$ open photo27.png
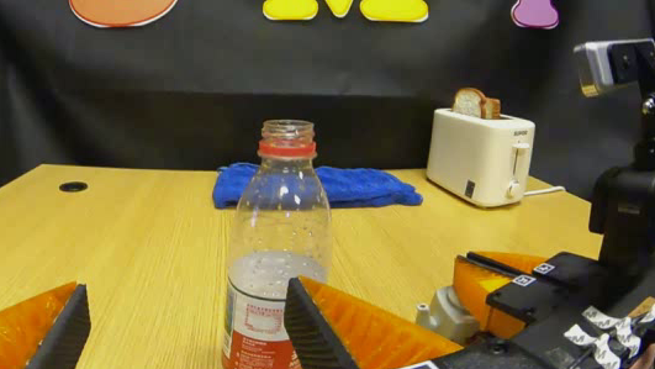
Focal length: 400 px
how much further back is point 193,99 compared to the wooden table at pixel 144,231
0.234 m
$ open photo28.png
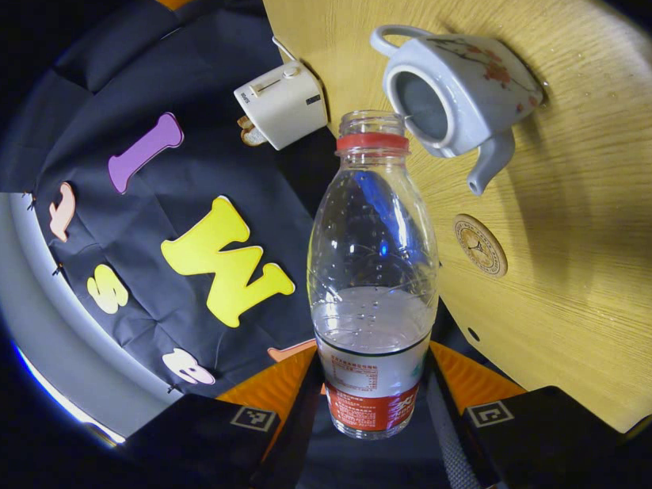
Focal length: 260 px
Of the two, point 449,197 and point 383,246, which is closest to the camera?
point 383,246
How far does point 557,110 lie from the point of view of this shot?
0.076 m
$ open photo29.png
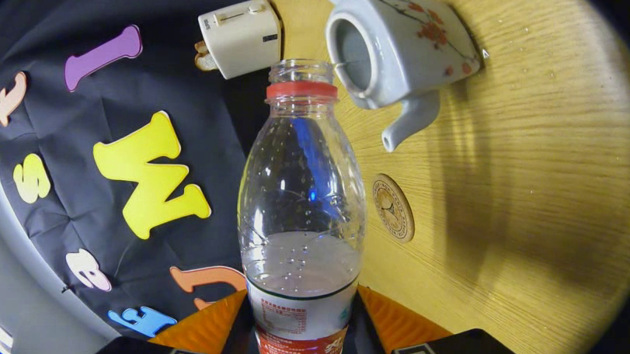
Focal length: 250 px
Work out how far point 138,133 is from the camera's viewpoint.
0.553 m
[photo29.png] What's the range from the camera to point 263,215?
0.092 m
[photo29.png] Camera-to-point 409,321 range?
0.089 m
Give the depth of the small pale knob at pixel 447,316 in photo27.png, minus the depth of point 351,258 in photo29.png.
0.160 m
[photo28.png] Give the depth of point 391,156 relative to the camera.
0.094 m
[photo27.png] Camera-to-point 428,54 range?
0.743 m
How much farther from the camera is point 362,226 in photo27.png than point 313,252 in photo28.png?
0.437 m
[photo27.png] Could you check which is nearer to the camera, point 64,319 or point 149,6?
point 64,319
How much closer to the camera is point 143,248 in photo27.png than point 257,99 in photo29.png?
0.192 m
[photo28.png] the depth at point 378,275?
0.091 m
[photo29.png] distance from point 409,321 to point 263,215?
0.085 m
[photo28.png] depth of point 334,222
0.097 m
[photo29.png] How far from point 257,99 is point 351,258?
0.595 m
